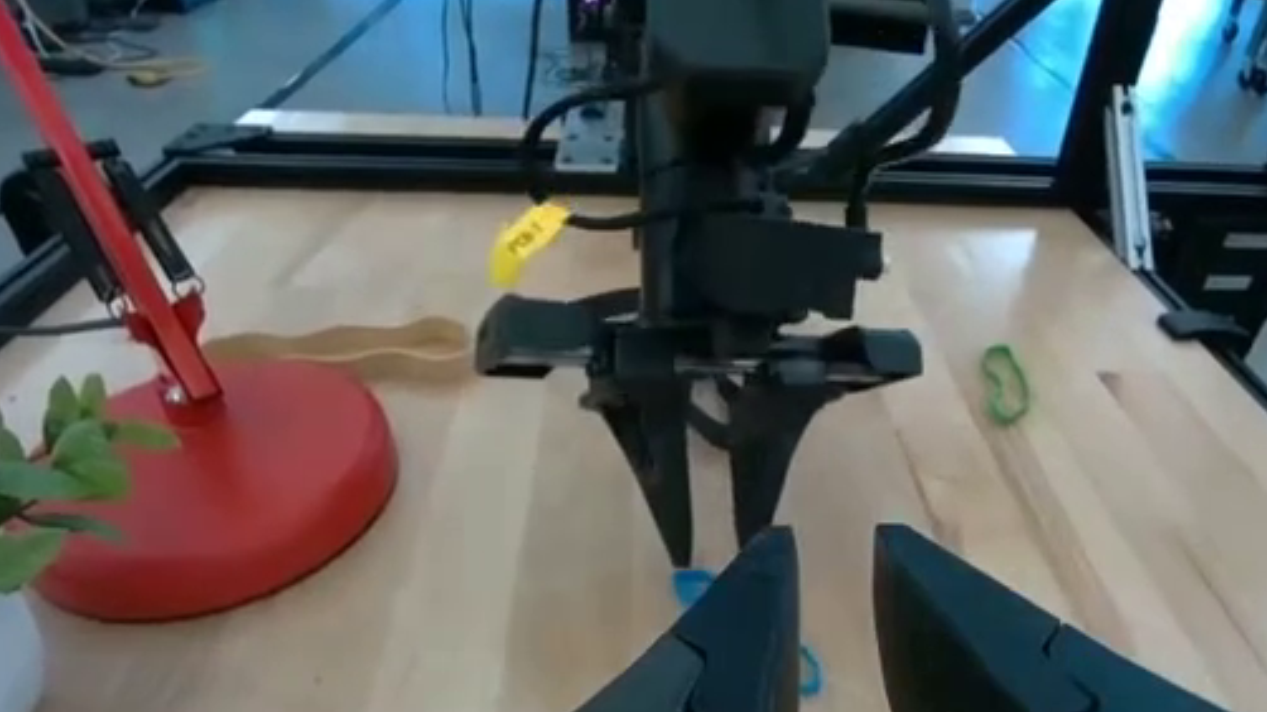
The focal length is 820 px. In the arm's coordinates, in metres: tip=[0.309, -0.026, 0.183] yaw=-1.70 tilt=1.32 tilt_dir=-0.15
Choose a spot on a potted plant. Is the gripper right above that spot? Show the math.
Potted plant: at (3, 536)
Spot straight below the gripper: below the picture
Error right in the picture ≈ -0.201 m
Error up in the picture ≈ 0.075 m
Picture right, in the arm's axes = (cos(yaw), sin(yaw)) = (cos(-1.70), sin(-1.70)) = (-0.129, -0.992)
Picture up, in the arm's axes = (-sin(yaw), cos(yaw)) = (0.992, -0.129)
Move = error right · picture right + error up · picture up = -0.201 · (-0.129, -0.992) + 0.075 · (0.992, -0.129) = (0.100, 0.190) m
Goal = tip + move = (0.309, -0.026) + (0.100, 0.190) = (0.409, 0.164) m
Length of the move = √(0.100² + 0.190²) = 0.215 m
Lined up (within 0.02 m)? 0.215 ≥ 0.02, so no
